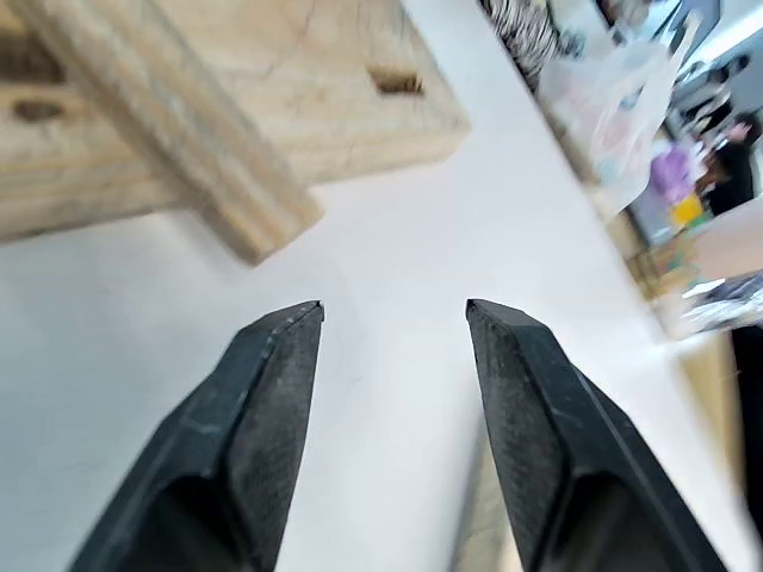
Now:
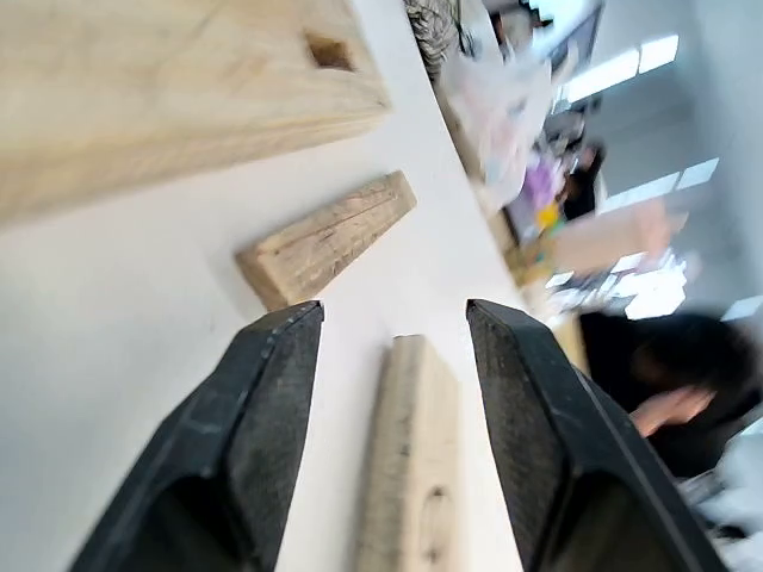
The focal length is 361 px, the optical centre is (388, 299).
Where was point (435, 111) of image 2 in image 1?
[536, 120]
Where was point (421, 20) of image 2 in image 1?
[512, 38]
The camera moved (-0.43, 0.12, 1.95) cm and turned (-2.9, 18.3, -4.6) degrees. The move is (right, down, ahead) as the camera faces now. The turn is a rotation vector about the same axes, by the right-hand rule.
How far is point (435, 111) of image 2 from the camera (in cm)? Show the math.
In image 1: (536, 120)
Lens distortion: small
Without the rotation = (536, 120) rotated by (2.9, -18.3, 4.6) degrees = (429, 119)
Disparity in y = 119 − 111 = 8 px, too small to triangulate
Depth by eye ≈ 40.2 cm
